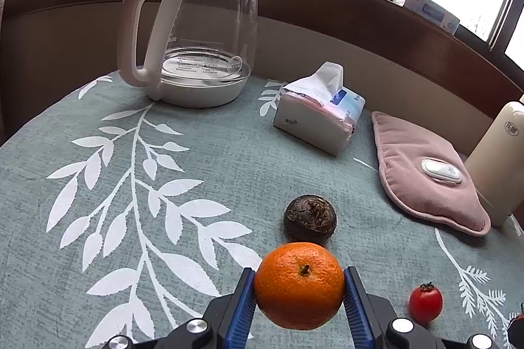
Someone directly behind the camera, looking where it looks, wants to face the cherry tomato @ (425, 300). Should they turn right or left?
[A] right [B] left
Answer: A
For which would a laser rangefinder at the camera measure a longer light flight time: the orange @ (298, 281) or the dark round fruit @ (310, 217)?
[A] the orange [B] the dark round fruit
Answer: B
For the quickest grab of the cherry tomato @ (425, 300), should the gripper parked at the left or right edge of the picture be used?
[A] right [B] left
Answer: A
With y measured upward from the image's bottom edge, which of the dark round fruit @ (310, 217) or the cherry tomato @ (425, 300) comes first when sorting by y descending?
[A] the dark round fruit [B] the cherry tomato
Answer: A
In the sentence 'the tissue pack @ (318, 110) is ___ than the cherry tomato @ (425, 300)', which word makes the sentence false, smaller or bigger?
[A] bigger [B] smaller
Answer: B
